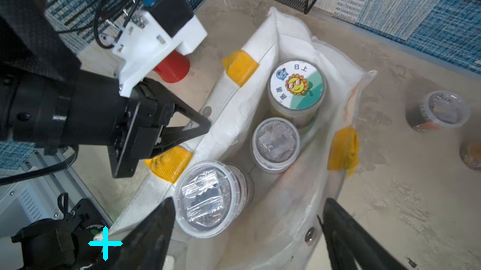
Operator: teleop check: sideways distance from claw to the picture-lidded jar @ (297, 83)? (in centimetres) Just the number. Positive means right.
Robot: 6.7
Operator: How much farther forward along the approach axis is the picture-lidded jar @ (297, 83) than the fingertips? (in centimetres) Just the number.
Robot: 18.7
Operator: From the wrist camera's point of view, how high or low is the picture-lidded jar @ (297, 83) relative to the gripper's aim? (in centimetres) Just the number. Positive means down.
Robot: -0.7
